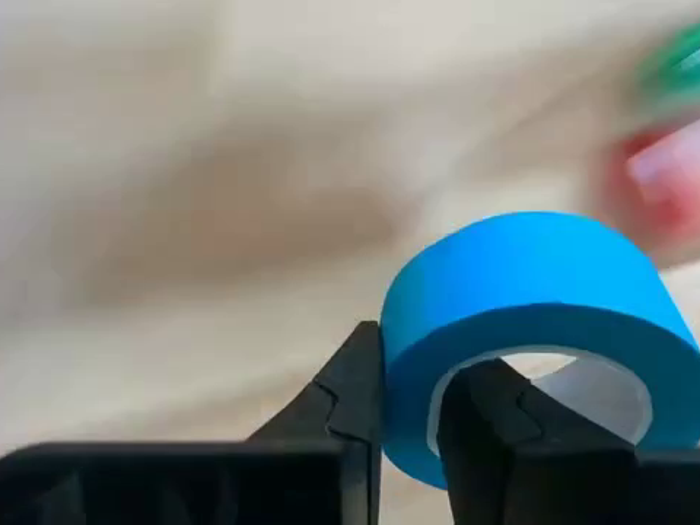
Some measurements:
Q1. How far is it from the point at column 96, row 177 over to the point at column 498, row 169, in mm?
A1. 117

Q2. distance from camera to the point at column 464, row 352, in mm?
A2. 74

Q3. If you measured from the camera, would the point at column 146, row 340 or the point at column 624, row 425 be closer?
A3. point at column 624, row 425

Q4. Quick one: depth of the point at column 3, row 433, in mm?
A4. 133

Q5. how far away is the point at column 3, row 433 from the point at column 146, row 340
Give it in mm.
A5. 47

